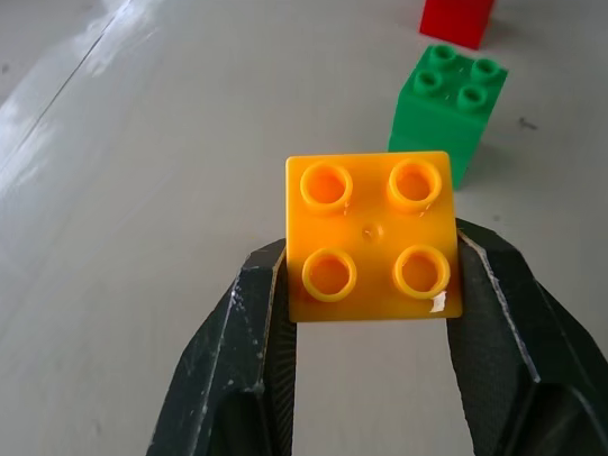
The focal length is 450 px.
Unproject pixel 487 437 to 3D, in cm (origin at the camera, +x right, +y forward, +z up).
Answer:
(2.9, 6.8, -3.3)

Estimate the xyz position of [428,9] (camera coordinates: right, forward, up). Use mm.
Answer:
(59, 206, 104)

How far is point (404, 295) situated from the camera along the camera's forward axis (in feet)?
0.27

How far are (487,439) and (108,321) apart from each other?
4.96 inches

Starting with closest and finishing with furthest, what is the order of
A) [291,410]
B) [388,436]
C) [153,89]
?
1. [291,410]
2. [388,436]
3. [153,89]

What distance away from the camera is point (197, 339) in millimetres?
68

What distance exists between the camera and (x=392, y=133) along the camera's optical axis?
168 mm

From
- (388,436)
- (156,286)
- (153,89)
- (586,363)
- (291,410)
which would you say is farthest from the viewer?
(153,89)

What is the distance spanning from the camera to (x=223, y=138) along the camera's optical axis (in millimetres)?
190

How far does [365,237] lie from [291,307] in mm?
20

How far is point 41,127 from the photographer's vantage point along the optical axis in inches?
7.78

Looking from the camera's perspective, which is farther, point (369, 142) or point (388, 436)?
point (369, 142)

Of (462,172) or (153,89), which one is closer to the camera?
(462,172)

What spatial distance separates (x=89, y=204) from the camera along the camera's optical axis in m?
0.18

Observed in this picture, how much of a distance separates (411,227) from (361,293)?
0.054 feet

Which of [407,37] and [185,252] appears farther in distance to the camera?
[407,37]

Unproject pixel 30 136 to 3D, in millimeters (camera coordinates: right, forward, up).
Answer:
(-118, 195, 40)

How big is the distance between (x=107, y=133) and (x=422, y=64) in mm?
134

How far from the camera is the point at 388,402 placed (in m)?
0.12

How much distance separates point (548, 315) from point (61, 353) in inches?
5.70

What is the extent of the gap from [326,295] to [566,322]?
0.04m

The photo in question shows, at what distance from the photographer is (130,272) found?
16.0 centimetres

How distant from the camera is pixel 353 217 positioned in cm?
8.8
